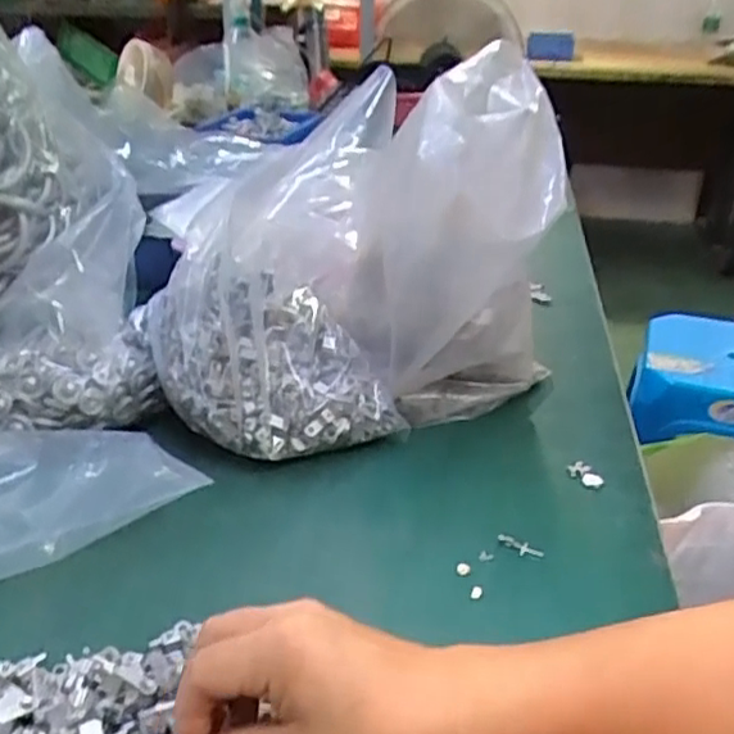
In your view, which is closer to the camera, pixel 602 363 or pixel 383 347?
pixel 383 347

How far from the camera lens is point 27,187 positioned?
0.641 m

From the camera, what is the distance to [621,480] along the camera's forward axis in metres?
0.551

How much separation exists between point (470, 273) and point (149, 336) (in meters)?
0.264

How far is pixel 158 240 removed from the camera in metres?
0.794

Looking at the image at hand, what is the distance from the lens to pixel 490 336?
597 mm

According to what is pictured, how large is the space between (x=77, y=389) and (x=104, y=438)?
0.046m

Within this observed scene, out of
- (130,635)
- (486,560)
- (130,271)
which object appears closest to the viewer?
(130,635)

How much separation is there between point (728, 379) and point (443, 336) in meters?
0.722

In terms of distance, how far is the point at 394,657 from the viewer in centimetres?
30.8

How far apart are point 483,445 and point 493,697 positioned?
0.310 metres

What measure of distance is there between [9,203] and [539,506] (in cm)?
47.6

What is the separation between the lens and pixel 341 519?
506mm

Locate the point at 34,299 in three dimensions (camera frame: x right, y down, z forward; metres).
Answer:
(-0.263, -0.053, 0.597)

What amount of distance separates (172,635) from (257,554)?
77 millimetres

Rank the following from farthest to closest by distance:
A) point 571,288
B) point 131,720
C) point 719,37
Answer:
point 719,37 → point 571,288 → point 131,720

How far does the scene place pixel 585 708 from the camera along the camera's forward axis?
0.979 feet

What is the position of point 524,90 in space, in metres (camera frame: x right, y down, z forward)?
(0.118, -0.208, 0.568)

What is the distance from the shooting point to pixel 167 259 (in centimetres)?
81.4

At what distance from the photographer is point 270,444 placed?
1.818ft

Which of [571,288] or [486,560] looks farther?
[571,288]

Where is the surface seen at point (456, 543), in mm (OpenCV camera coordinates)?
(58, 114, 491)

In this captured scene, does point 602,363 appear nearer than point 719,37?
Yes
